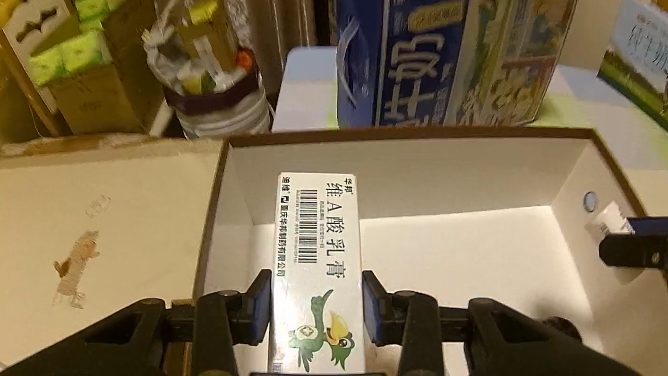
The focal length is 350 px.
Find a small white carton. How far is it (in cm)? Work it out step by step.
Pixel: (317, 307)
Edge pixels: (272, 272), (361, 274)
Apparent size = √((361 − 272)² + (274 − 272)²) = 89 px
True size ≈ 3.6 cm
Distance = focal length × true size ÷ apparent size = 350 × 3.6 ÷ 89 = 14.2 cm
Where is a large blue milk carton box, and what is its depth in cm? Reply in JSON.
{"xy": [451, 34], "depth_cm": 28.2}
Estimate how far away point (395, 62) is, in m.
0.290
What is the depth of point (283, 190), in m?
0.159
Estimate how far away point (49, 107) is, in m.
0.867
